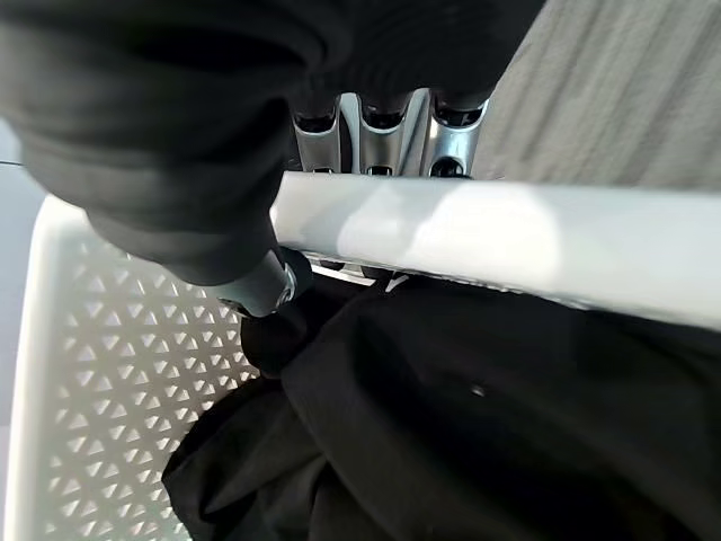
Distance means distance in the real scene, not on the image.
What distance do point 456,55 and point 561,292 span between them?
0.055m

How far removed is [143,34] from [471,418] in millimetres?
102

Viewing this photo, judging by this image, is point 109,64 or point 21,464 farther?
point 21,464

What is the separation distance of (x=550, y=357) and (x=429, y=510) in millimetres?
50

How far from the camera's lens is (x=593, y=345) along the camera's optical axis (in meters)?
0.091

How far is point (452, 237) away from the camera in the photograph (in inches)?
3.56

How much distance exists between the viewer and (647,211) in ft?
0.240

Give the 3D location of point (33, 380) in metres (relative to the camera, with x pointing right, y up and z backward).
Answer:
(-0.104, -0.031, -0.119)

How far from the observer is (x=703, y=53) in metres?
0.476

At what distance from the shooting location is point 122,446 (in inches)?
5.76

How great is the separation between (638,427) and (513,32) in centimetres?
8.9

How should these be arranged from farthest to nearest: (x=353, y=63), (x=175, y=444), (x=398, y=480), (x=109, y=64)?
(x=175, y=444)
(x=398, y=480)
(x=353, y=63)
(x=109, y=64)

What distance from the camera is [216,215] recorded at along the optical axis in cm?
6.0

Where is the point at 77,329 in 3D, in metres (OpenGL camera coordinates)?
(-0.095, -0.015, -0.128)

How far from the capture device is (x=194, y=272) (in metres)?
0.073

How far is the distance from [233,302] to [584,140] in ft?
2.414

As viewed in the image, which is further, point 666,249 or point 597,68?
point 597,68

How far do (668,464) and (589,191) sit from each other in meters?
0.063

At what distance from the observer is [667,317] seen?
7.5 cm

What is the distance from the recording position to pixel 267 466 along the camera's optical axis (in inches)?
5.03

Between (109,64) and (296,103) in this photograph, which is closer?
(109,64)

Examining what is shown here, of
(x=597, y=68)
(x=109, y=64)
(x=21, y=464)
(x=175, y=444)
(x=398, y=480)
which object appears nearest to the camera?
(x=109, y=64)

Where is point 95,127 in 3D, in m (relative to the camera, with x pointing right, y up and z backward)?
(-0.031, 0.020, -0.045)
